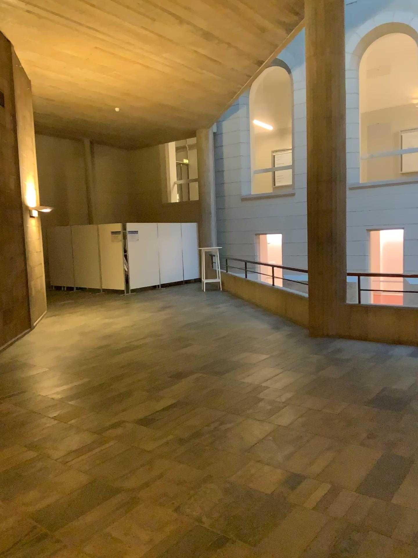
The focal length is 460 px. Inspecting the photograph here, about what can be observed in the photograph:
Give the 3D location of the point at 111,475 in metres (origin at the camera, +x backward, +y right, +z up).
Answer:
(-2.98, -0.63, -1.30)

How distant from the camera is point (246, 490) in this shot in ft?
9.06

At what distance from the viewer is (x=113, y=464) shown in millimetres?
3121

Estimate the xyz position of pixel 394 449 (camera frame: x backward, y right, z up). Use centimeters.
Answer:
(-321, 129, -122)

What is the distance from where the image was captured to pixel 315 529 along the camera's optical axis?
2391 millimetres

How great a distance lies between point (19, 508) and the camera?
2652 millimetres

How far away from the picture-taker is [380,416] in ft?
12.4

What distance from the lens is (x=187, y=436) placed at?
353 centimetres

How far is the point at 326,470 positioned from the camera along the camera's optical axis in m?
2.95

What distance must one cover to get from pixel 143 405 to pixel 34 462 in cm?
116

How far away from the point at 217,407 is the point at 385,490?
167 cm

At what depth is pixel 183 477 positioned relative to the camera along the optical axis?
2.93 meters

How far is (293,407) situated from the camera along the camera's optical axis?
13.2 feet

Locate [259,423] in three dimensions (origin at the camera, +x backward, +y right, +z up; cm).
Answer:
(-373, 41, -121)
